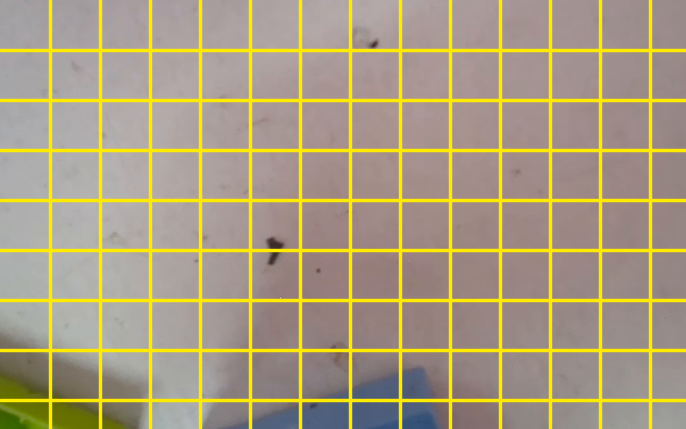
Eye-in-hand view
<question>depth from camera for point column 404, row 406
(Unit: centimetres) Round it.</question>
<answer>9</answer>
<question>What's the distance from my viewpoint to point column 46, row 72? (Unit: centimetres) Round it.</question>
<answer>11</answer>
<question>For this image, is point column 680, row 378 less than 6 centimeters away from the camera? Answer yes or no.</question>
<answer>No</answer>
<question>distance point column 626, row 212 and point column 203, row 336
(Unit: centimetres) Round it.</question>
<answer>10</answer>
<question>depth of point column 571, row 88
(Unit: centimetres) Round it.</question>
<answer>10</answer>
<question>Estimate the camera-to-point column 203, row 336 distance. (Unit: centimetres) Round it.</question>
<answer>11</answer>
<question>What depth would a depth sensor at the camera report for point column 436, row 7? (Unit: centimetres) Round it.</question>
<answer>10</answer>
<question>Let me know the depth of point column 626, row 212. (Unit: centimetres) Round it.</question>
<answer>10</answer>
